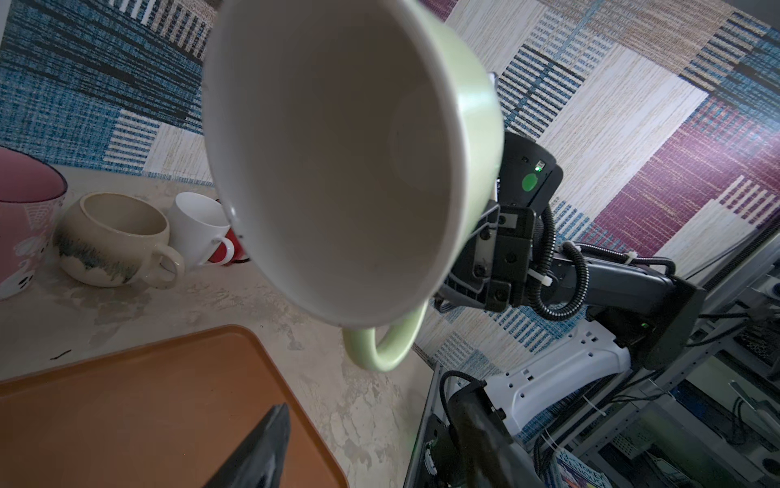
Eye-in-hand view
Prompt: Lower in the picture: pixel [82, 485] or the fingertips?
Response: In the picture, pixel [82, 485] appears lower than the fingertips.

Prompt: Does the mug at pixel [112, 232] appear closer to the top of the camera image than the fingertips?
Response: Yes.

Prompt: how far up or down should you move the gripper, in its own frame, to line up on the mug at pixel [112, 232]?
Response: Shift 45 mm down.

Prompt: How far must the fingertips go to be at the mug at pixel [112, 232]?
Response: 360 mm away.

